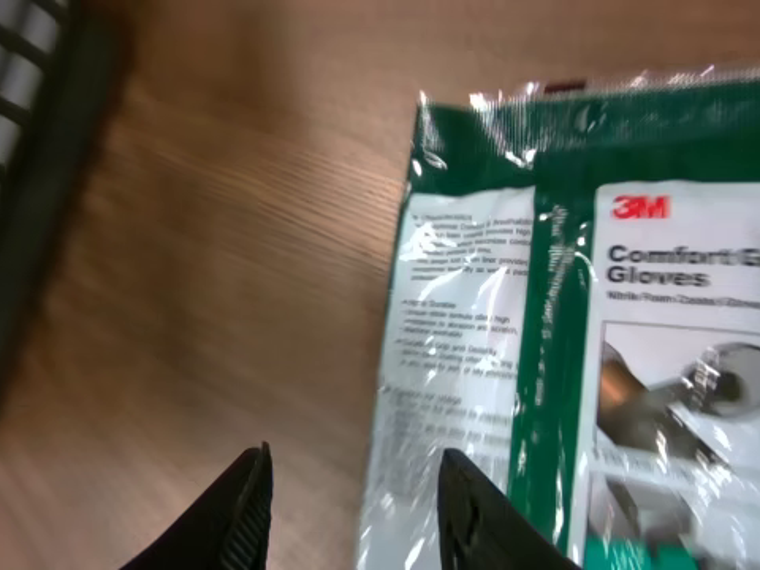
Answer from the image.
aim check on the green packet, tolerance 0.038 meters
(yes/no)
no
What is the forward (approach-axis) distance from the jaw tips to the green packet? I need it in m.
approximately 0.077 meters
